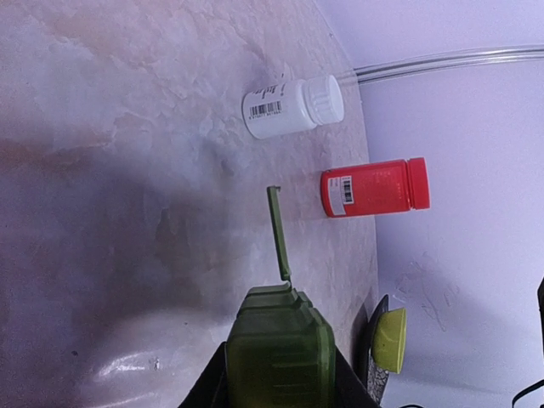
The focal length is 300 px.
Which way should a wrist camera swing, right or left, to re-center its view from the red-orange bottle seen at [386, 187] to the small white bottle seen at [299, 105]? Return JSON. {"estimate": "left"}
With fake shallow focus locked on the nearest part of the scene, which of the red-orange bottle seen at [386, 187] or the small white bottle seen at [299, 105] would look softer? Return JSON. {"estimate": "the red-orange bottle"}
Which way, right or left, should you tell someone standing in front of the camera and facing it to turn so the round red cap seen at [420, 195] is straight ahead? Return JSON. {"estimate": "left"}
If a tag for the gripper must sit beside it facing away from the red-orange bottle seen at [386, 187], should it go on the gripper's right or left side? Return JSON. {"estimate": "left"}
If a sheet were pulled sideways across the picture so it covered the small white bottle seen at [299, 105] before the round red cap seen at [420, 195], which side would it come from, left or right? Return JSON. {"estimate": "left"}
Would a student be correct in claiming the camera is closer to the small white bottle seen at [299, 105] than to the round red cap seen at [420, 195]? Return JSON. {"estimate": "yes"}
